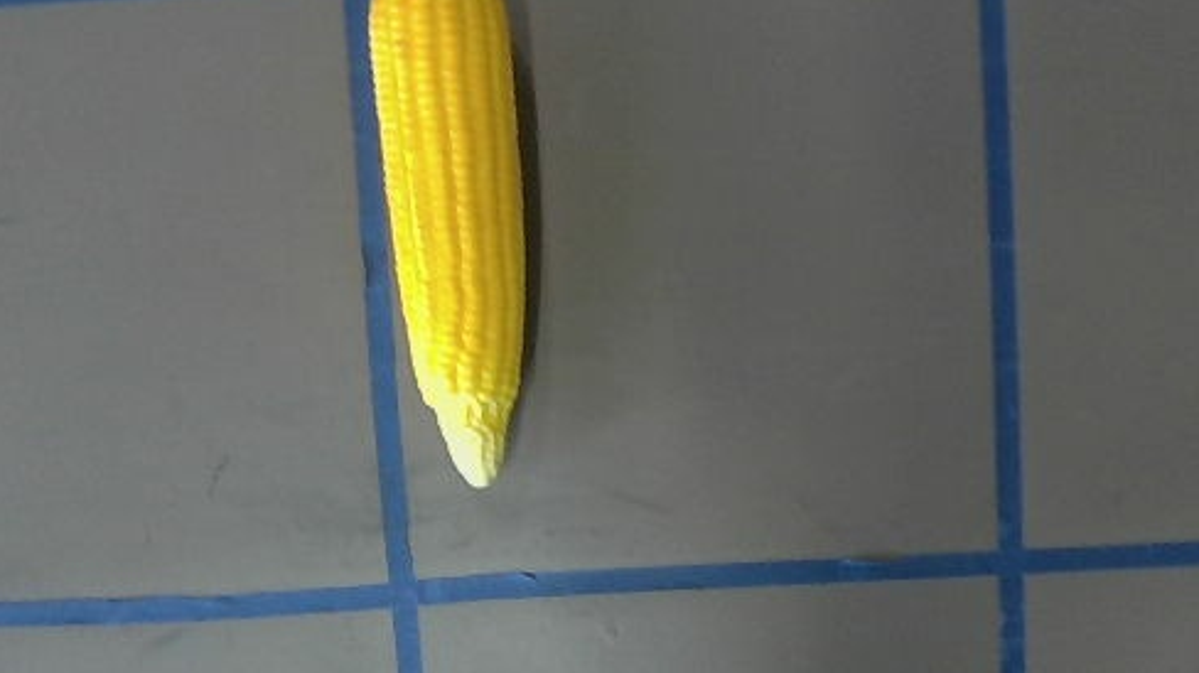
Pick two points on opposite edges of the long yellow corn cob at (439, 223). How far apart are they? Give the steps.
Actual size ~ 4.7 cm
Endpoints: (391, 228), (521, 217)
Size in pixels = sqrt((521 - 391)**2 + (228 - 217)**2) = 130 px
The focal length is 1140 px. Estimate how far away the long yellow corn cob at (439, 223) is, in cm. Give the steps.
Distance from the camera = focal length * actual size / size in pixels = 1140 * 4.7 / 130 = 41.2 cm
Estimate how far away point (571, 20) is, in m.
0.437
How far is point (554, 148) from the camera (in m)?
0.442
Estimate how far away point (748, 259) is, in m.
0.442
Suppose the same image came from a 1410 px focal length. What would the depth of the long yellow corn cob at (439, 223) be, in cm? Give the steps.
Distance from the camera = focal length * actual size / size in pixels = 1410 * 4.7 / 130 = 51.0 cm
